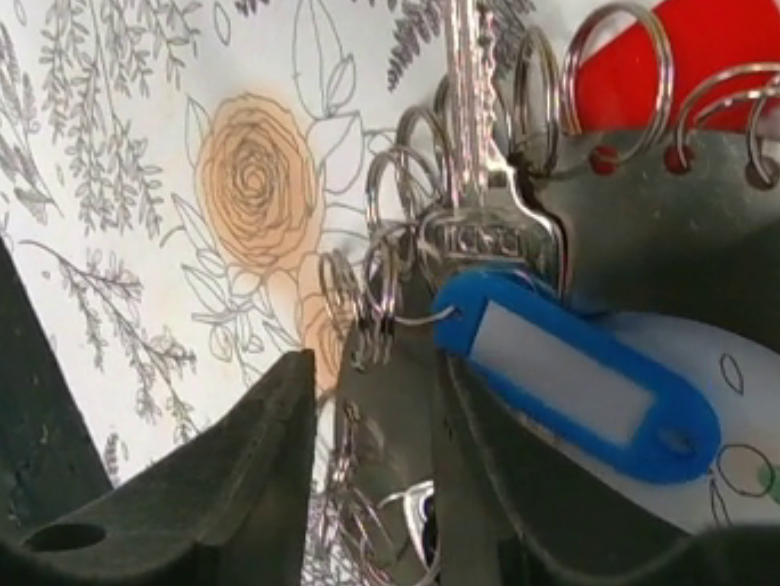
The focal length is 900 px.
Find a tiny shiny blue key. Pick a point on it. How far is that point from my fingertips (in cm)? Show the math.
Where the fingertips would meet: pixel (371, 369), depth: about 14.9 cm
Tiny shiny blue key: pixel (598, 393), depth: about 13.7 cm
Forward = object depth - fingertip depth = 13.7 - 14.9 = -1.2 cm
Right of the fingertips: about 3.5 cm
Down from the fingertips: about 0.2 cm
Distance = sqrt(forward^2 + right^2 + down^2) = sqrt((-1.2)^2 + 3.5^2 + 0.2^2) = 3.7 cm
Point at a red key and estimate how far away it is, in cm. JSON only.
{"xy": [746, 10], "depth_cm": 11.8}
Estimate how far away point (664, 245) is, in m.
0.128
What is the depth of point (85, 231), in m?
0.247
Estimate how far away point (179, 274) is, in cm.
22.0
